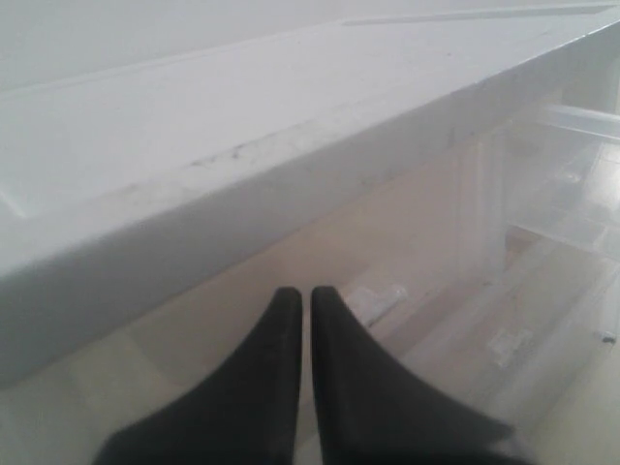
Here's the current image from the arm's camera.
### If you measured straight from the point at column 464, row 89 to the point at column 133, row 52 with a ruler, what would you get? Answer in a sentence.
That's roughly 24.7 centimetres.

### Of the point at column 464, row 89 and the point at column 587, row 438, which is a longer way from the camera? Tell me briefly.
the point at column 587, row 438

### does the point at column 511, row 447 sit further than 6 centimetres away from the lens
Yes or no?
No

